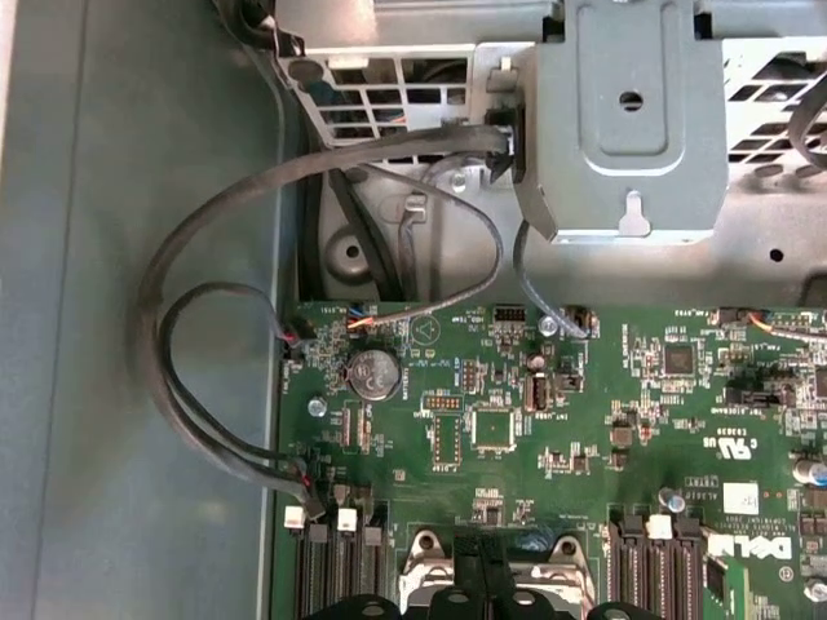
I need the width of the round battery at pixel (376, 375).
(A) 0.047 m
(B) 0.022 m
(B) 0.022 m
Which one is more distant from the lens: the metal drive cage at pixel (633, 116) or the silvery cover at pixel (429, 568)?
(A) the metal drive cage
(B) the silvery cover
(B) the silvery cover
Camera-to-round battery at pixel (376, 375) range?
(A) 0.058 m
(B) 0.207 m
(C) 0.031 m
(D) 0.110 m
(B) 0.207 m
